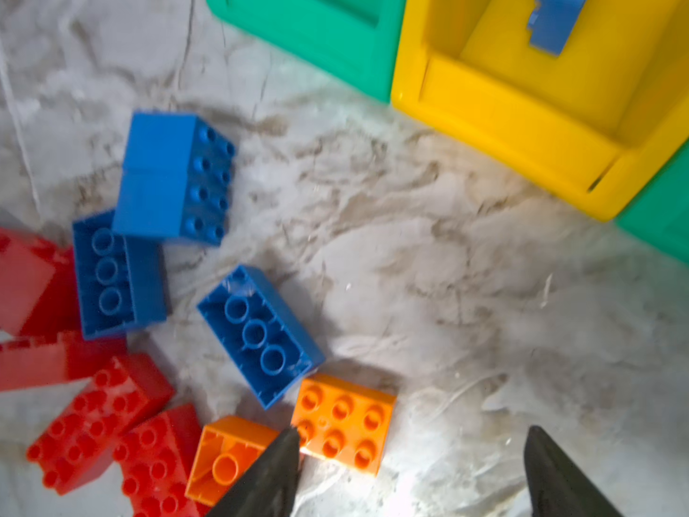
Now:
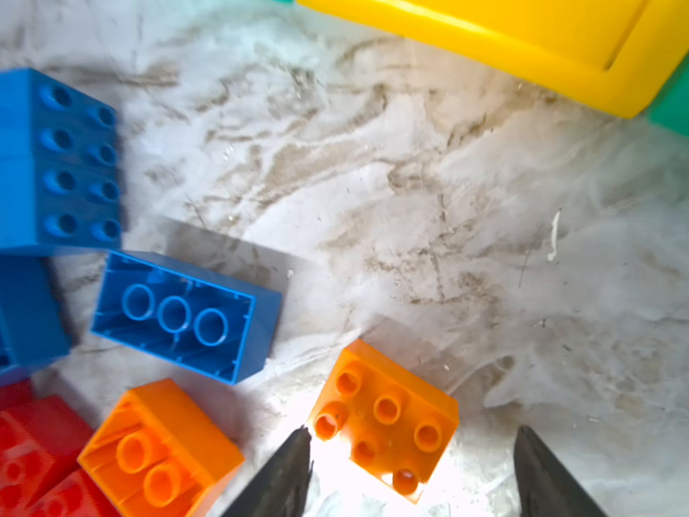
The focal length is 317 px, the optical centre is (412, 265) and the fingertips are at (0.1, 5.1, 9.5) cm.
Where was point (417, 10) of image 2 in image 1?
[471, 129]
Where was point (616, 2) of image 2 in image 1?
[597, 154]
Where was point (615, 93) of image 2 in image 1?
[595, 205]
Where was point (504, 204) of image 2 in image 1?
[513, 262]
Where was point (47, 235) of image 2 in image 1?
[185, 231]
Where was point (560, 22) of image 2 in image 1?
[561, 159]
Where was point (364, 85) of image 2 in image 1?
[422, 160]
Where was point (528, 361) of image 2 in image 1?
[518, 379]
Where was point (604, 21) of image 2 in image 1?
[588, 164]
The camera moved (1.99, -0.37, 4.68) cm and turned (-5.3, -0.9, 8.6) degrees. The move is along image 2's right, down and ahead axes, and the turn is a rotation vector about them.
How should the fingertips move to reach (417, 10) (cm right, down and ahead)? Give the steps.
Match in image 1: (471, 129)
Lens distortion: small
Corrected for the turn = (471, 129) rotated by (5.3, 0.9, -8.6) degrees = (455, 84)
Disparity in y = 84 − 10 = 74 px
Pixels from centre = 84 − 265 = -181 px
Depth = (focal length × move down − pixels from centre × move ahead) ÷ disparity = (317 × (-0.37) − (-181) × 4.68) ÷ 74 = (-117.29 − (-847.08)) ÷ 74 = 729.79 ÷ 74 = 9.9 cm
Right of the camera ≈ 0.1 cm
Down from the camera ≈ -7.4 cm
Offset = (right, down, depth) − fingertips = (0.1, -7.4, 9.9) − (0.1, 5.1, 9.5) = (0.0, -12.5, 0.4) cm
Between the fingers? no
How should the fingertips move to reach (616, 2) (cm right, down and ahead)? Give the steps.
Match in image 1: (597, 154)
Lens distortion: small
Corrected for the turn = (597, 154) rotated by (5.3, 0.9, -8.6) degrees = (590, 90)
Disparity in y = 90 − 2 = 88 px
Pixels from centre = 90 − 265 = -175 px
Depth = (focal length × move down − pixels from centre × move ahead) ÷ disparity = (317 × (-0.37) − (-175) × 4.68) ÷ 88 = (-117.29 − (-819)) ÷ 88 = 701.71 ÷ 88 = 8.0 cm
Right of the camera ≈ 5.1 cm
Down from the camera ≈ -6.2 cm
Offset = (right, down, depth) − fingertips = (5.1, -6.2, 8.0) − (0.1, 5.1, 9.5) = (5.0, -11.3, -1.5) cm
Between the fingers? no
